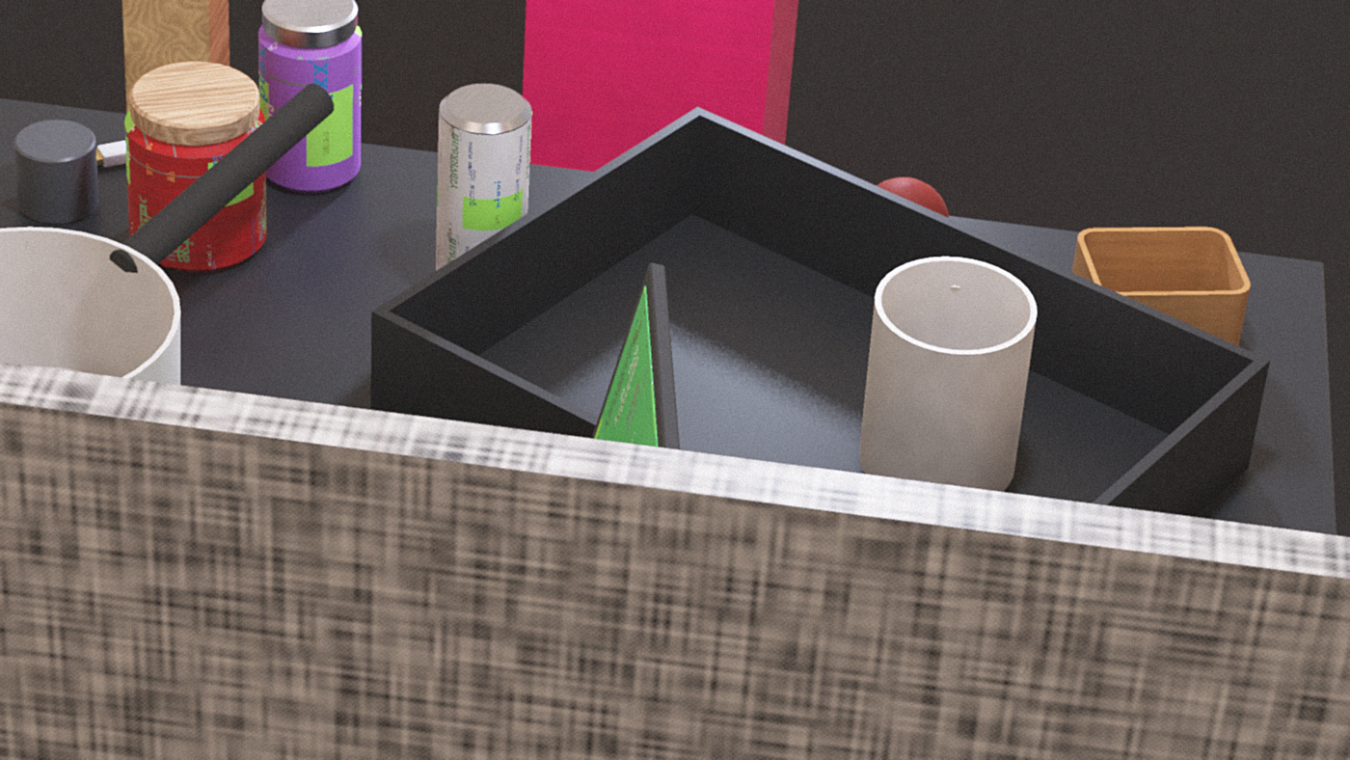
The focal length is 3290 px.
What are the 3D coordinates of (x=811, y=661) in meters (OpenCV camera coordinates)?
(0.042, 0.086, 1.006)

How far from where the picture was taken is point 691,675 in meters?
1.016

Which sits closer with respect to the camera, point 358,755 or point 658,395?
point 358,755

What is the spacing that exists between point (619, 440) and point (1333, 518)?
0.458 metres

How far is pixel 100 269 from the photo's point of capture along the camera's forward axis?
6.006ft

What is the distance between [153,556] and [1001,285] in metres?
0.862

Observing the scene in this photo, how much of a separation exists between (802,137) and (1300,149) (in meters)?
0.593

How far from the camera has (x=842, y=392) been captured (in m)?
1.904

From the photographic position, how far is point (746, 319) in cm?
195.8

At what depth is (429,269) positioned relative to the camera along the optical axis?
1987 millimetres

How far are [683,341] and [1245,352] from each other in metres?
0.330

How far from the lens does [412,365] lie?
1814mm

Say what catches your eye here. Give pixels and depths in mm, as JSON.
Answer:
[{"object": "can", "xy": [480, 166], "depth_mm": 1882}, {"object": "jar", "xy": [184, 147], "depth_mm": 1916}]

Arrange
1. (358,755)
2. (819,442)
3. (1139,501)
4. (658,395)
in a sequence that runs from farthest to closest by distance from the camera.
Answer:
(819,442)
(1139,501)
(658,395)
(358,755)

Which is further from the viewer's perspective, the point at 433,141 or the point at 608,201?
the point at 433,141

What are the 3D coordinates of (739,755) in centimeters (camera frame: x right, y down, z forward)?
(2.0, 11.8, 103.2)

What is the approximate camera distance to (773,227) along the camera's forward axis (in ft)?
6.598

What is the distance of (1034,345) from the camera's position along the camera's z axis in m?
1.923
